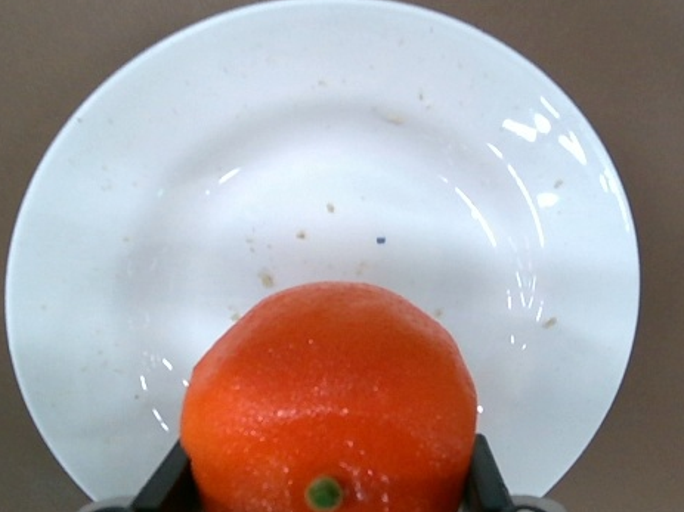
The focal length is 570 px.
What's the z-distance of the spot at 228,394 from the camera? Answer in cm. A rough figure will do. 13 cm
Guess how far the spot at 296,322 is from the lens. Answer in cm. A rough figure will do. 15 cm
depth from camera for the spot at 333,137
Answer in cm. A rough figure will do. 22 cm
